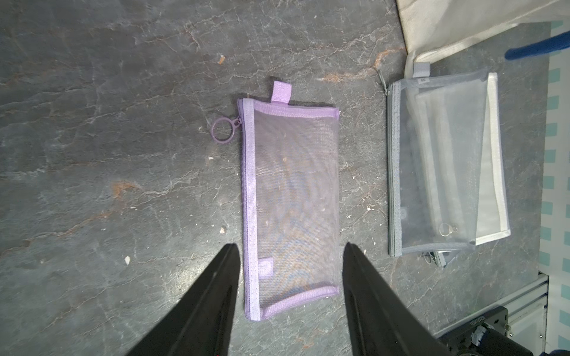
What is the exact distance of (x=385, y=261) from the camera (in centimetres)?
28.6

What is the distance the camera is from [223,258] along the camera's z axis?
8.3cm

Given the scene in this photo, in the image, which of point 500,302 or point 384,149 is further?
point 500,302

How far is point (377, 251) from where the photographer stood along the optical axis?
0.918ft

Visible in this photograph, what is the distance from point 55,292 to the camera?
6.15 inches

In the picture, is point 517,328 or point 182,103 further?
point 517,328

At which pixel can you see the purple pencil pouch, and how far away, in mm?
[293, 191], 229 mm

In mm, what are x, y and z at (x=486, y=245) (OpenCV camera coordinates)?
(386, 133, 386)

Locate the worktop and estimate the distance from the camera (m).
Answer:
(108, 184), 0.166 m

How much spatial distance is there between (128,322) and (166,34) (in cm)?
24.1

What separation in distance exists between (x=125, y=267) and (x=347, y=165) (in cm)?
24.9

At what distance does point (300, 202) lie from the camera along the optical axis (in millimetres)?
232

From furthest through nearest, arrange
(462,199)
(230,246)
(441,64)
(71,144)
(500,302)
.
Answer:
(500,302), (441,64), (462,199), (71,144), (230,246)

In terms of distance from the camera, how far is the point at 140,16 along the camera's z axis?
170 millimetres

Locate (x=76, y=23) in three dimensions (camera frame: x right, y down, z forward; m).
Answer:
(-0.166, -0.109, 0.155)

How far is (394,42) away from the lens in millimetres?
279

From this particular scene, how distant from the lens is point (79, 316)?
0.533 ft

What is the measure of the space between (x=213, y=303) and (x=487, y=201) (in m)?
0.37

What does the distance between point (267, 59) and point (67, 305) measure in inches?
10.57
